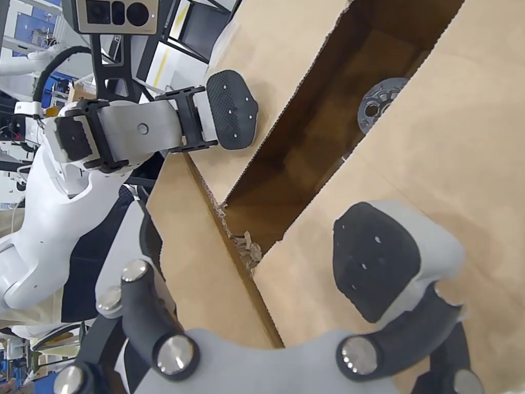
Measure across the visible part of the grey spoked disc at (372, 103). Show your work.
Actual size ≈ 5.4 cm
Opposite edges: (357, 123), (395, 77)
Apparent size = sqrt((395 - 357)^2 + (123 - 77)^2) = 60 px
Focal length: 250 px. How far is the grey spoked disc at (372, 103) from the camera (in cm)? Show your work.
Distance = focal length * actual size / apparent size = 250 * 5.4 / 60 = 22.5 cm
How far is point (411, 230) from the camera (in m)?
0.077
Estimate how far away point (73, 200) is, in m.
0.291
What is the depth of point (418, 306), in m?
0.068
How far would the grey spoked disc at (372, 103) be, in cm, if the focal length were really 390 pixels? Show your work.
Distance = focal length * actual size / apparent size = 390 * 5.4 / 60 = 35.1 cm
